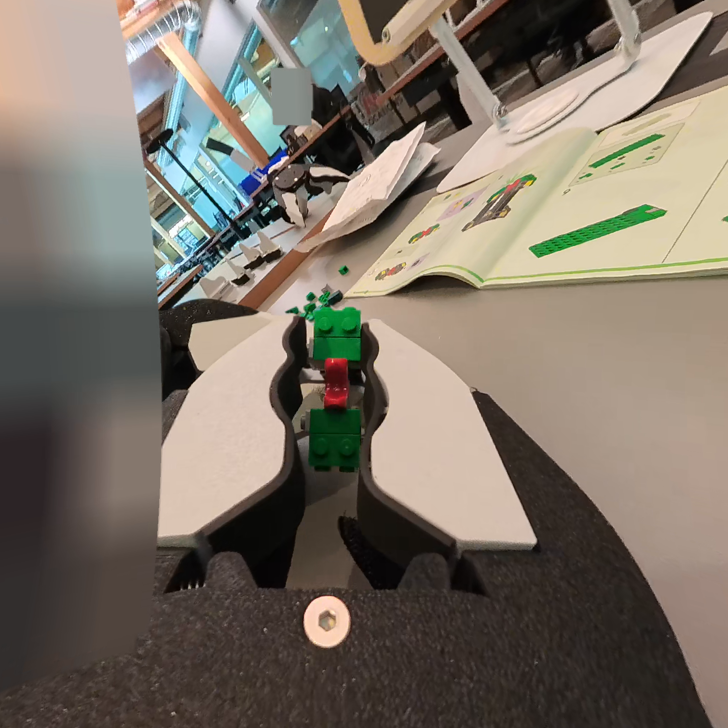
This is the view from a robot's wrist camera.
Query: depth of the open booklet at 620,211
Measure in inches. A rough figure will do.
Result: 9in
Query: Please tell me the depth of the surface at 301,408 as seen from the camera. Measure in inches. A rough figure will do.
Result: 6in
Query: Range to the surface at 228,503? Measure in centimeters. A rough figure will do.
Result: 7cm
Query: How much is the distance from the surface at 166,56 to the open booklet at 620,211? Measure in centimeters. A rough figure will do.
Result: 630cm
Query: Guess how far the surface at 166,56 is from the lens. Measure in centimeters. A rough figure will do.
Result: 454cm
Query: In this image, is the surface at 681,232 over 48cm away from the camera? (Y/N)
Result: N
